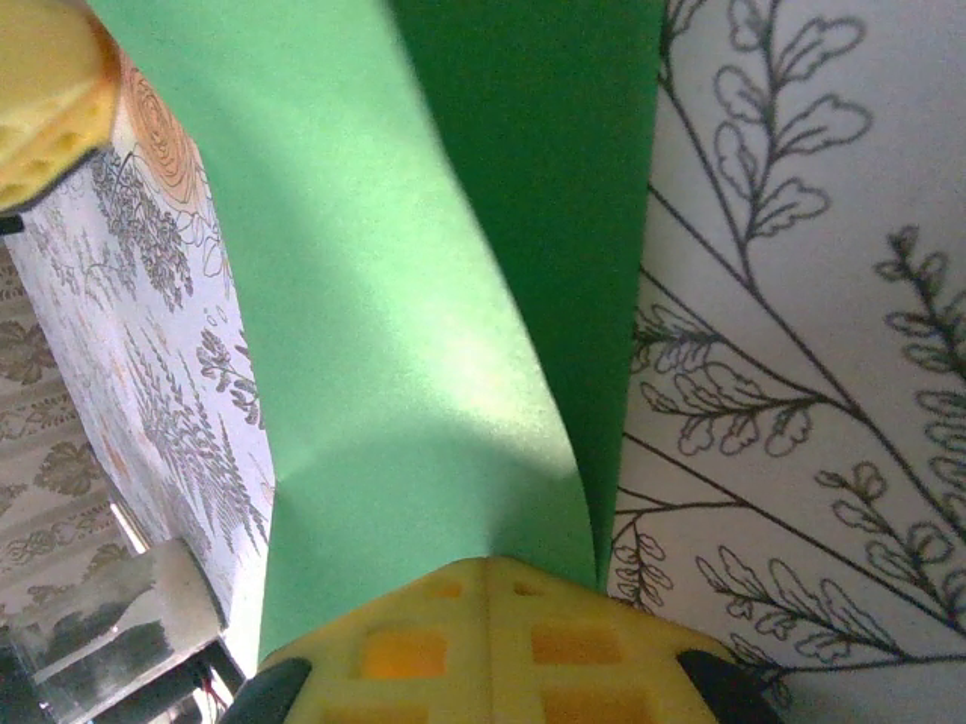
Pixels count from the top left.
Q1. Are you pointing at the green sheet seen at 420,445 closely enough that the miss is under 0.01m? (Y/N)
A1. N.

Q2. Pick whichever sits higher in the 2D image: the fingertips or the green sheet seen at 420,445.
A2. The green sheet seen at 420,445.

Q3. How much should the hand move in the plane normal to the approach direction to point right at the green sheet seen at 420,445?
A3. Left by 0.012m, up by 0.020m.

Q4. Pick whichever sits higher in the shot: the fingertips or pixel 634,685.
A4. The fingertips.

